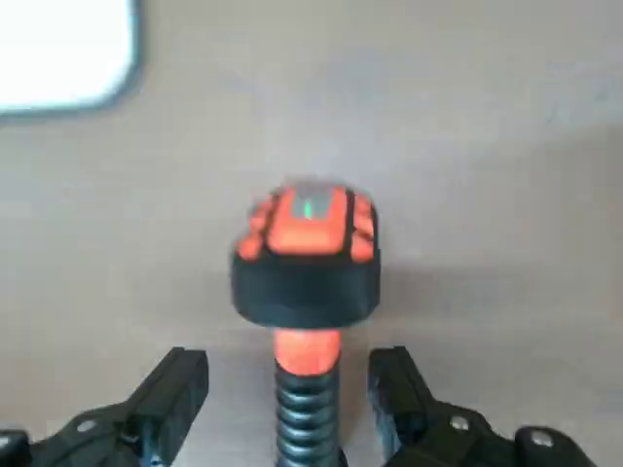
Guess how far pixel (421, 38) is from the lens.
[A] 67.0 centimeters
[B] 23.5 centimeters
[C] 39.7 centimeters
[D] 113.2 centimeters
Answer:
B
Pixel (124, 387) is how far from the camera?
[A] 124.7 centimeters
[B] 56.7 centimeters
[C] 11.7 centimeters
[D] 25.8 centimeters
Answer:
D
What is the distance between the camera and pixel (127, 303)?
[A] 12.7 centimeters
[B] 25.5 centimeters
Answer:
B
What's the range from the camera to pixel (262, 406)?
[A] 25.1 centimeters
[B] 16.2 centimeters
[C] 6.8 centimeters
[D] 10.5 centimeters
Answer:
A
